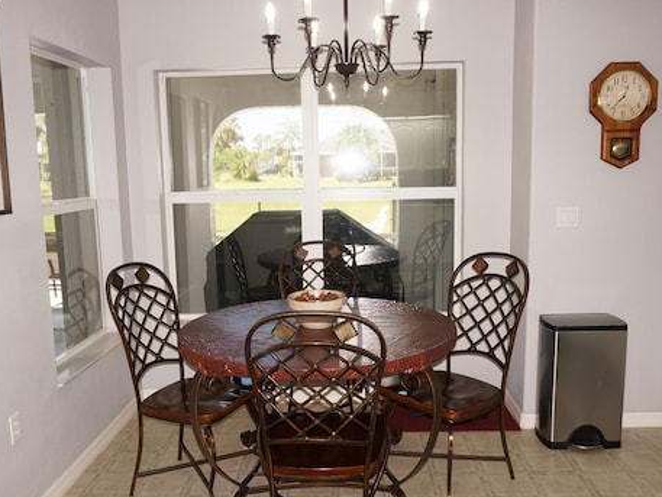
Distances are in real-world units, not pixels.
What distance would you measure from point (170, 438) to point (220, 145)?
69.4 inches

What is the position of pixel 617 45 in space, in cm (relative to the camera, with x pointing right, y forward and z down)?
(146, 320, -103)

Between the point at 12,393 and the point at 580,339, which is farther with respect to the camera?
the point at 580,339

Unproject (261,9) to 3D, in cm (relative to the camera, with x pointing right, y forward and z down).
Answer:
(-41, 361, -139)

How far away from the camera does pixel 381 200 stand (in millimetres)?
3843

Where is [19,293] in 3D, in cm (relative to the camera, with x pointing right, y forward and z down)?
(-127, 248, 18)

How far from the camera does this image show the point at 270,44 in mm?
2295

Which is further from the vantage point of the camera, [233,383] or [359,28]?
[359,28]

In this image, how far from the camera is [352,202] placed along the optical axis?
385 cm

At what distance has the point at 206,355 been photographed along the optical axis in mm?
2234

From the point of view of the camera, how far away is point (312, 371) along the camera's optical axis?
1999 mm

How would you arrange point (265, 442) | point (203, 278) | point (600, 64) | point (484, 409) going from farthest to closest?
point (203, 278)
point (600, 64)
point (484, 409)
point (265, 442)

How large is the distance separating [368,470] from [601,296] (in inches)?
75.5

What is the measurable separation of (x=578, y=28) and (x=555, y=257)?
1174 mm

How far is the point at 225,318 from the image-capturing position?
2.79 meters

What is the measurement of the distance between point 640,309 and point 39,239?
305 centimetres

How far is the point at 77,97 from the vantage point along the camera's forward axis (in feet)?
11.2

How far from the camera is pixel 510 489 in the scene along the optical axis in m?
2.79

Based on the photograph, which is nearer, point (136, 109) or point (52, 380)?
point (52, 380)

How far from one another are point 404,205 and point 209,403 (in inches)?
73.2

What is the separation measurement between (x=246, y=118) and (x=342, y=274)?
1.14 meters

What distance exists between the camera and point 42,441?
2633 mm

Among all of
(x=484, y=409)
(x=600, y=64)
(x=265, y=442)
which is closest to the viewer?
(x=265, y=442)
